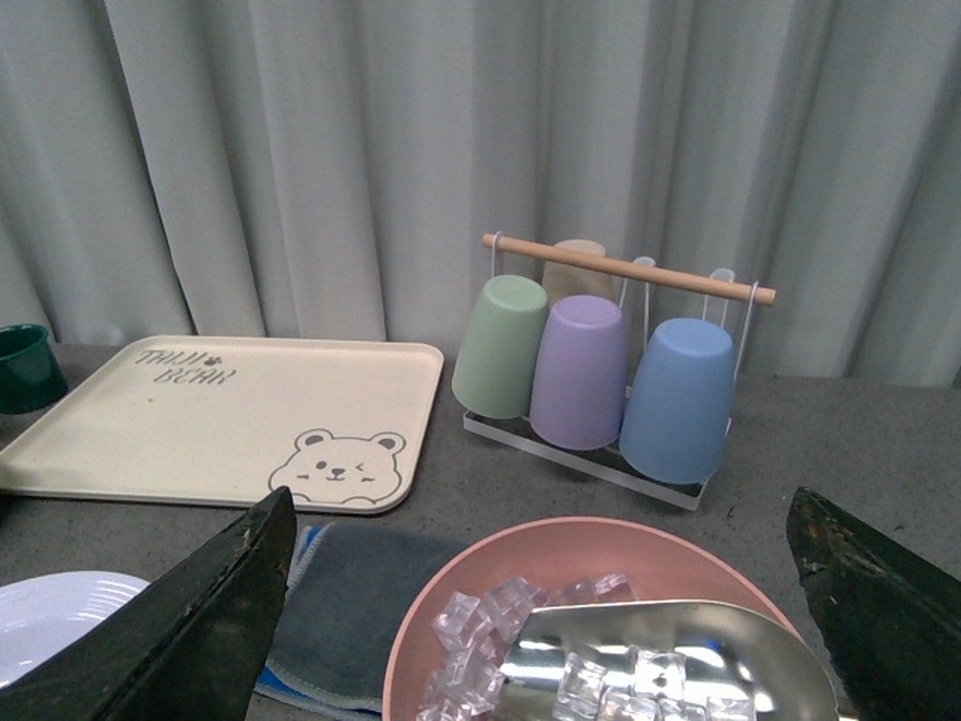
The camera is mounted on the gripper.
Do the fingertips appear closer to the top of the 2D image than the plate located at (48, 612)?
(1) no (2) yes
(2)
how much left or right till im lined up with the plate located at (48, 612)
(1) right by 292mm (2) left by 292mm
(2)
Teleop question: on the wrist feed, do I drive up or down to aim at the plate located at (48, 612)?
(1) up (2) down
(2)
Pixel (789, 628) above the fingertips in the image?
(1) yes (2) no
(2)
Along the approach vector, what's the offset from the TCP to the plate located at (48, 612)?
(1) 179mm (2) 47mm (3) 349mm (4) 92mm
(1)
